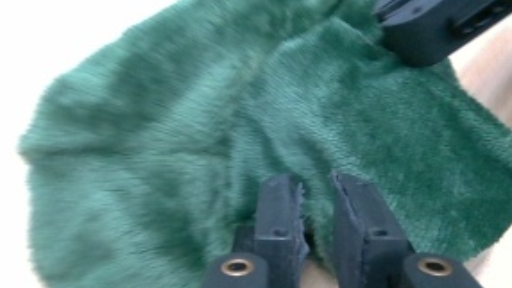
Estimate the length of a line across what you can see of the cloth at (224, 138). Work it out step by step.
Real size ~ 16.1 cm
Opposite edges: (27, 180), (462, 89)
Apparent size = sqrt((462 - 27)**2 + (180 - 89)**2) = 444 px
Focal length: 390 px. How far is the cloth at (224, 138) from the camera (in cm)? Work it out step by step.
Depth = focal length * real size / apparent size = 390 * 16.1 / 444 = 14.1 cm
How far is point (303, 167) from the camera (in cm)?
13.8
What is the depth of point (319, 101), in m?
0.140
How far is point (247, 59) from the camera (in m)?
0.151
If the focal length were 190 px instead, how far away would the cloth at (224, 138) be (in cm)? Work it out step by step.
Depth = focal length * real size / apparent size = 190 * 16.1 / 444 = 6.9 cm
